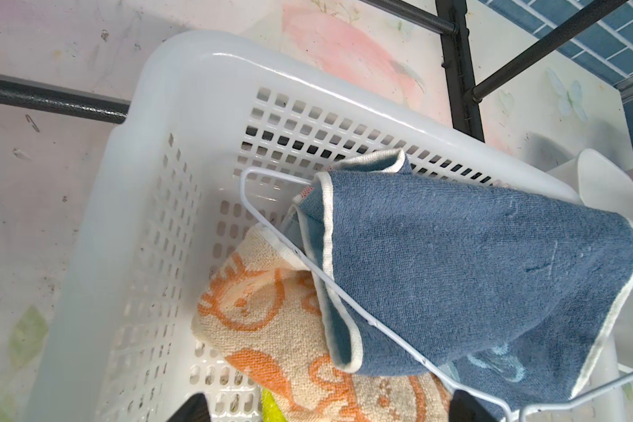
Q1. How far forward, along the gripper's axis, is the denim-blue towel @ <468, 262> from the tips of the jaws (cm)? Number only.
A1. 10.9

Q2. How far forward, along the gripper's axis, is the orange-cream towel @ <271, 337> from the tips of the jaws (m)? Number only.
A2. 0.056

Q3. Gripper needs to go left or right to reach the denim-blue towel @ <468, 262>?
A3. right

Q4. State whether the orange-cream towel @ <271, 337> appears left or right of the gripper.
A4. left

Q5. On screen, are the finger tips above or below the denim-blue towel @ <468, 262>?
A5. below

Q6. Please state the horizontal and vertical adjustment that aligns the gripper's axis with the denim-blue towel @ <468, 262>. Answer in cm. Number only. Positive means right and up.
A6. (9.4, -2.6)

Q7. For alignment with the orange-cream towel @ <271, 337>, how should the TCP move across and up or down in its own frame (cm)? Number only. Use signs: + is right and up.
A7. (-3.1, -3.5)

